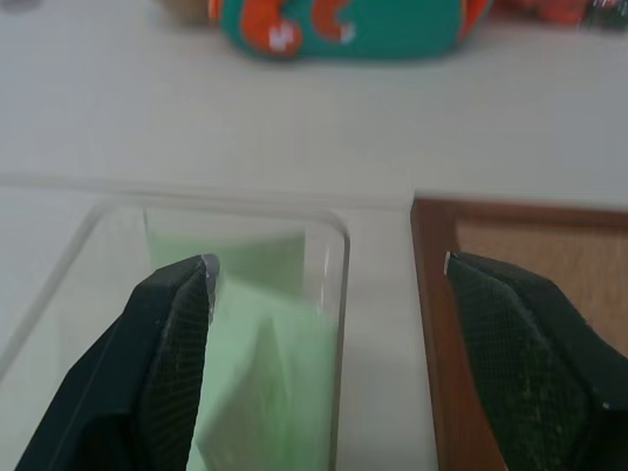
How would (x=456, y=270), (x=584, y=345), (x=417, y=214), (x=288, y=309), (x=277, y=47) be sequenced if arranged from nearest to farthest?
1. (x=584, y=345)
2. (x=456, y=270)
3. (x=288, y=309)
4. (x=417, y=214)
5. (x=277, y=47)

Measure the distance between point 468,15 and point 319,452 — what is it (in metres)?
0.349

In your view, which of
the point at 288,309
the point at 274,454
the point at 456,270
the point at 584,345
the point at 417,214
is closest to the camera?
the point at 584,345

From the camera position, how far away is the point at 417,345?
196 mm

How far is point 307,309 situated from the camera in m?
0.189

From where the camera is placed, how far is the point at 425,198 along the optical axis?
24.3 centimetres

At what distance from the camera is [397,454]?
166 millimetres

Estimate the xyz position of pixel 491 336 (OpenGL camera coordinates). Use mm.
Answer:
(31, -18, -84)

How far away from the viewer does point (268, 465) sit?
15.2cm

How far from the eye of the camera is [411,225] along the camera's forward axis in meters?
0.241

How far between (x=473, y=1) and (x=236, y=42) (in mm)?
190

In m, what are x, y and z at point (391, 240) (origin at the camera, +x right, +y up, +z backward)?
(0.039, -0.003, -0.237)

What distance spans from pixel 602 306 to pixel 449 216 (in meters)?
0.077

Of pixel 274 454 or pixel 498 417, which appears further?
pixel 274 454

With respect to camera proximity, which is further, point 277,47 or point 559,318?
point 277,47

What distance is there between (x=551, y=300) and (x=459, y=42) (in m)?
0.398

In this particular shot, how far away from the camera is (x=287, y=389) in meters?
0.167

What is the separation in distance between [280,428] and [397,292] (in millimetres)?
85

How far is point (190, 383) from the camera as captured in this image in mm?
79

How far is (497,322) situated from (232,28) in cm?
33.9

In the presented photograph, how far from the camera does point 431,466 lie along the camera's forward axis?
0.163m

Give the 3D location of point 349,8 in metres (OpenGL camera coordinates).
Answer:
(0.027, 0.170, -0.344)

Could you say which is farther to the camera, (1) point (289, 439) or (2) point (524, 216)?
(2) point (524, 216)
